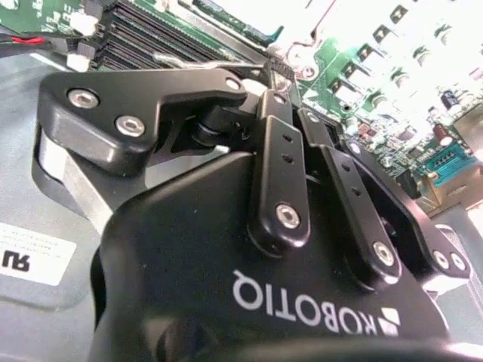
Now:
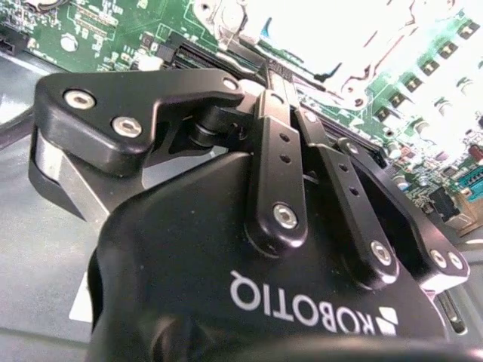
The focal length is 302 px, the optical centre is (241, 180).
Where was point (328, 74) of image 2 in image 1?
[272, 39]
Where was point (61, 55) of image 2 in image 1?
[3, 13]
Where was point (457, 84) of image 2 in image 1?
[414, 55]
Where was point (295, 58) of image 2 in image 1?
[237, 21]
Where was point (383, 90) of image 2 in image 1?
[334, 59]
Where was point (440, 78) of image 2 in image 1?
[394, 47]
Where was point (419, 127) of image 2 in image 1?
[377, 101]
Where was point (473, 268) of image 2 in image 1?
hidden
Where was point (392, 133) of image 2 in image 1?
[349, 108]
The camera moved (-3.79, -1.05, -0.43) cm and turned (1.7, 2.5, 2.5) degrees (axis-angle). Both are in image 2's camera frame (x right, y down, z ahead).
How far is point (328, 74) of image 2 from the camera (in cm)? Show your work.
Same point in image 1: (272, 39)
Lens distortion: small
Corrected for the turn = (272, 39) rotated by (-1.7, -2.5, -2.5) degrees = (253, 49)
Disparity in x = 253 - 328 = -75 px
Pixels from centre = 253 - 241 = 12 px
Depth = (focal length × move right - pixels from centre × move ahead) / disparity = (302 × (-3.79) - 12 × (-0.43)) / (-75) = (-1144.58 - (-5.16)) / (-75) = -1139.42 / (-75) = 15.2 cm
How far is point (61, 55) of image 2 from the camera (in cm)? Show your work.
Same point in image 1: (3, 13)
Lens distortion: small
Corrected for the turn = (3, 13) rotated by (-1.7, -2.5, -2.5) degrees = (-22, 30)
Disparity in x = -22 - 61 = -83 px
Pixels from centre = -22 - 241 = -263 px
Depth = (focal length × move right - pixels from centre × move ahead) / disparity = (302 × (-3.79) - (-263) × (-0.43)) / (-83) = (-1144.58 - 113.09) / (-83) = -1257.67 / (-83) = 15.2 cm
